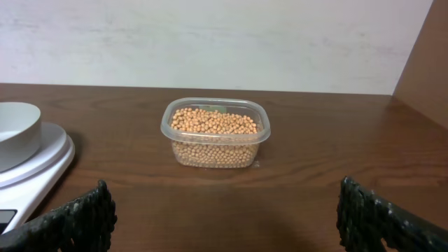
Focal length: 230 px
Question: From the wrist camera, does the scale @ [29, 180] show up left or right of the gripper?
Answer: left

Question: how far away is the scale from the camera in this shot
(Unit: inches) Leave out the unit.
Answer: 10.9

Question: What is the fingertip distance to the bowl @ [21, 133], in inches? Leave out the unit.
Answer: 11.4

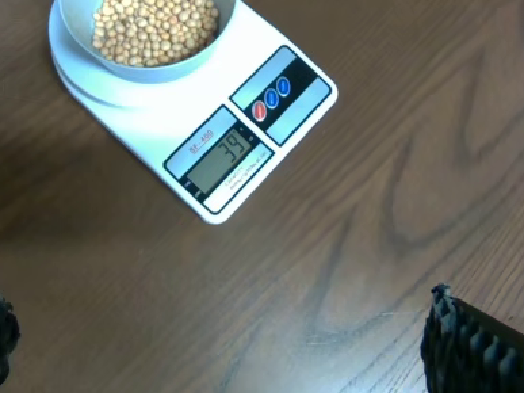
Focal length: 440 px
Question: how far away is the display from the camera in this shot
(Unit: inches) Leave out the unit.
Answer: 13.2

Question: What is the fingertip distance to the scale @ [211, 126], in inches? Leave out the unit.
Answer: 9.8

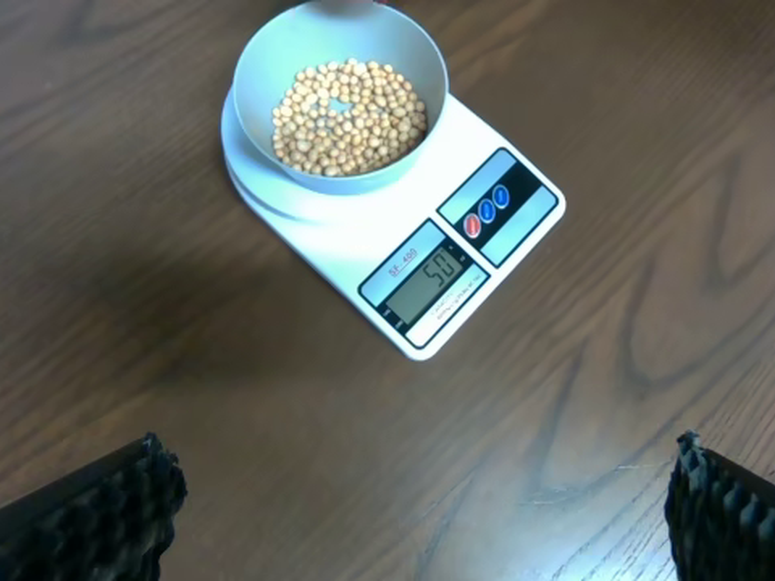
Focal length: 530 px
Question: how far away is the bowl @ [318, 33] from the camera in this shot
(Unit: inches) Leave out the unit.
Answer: 12.8

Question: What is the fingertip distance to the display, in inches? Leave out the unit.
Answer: 9.7

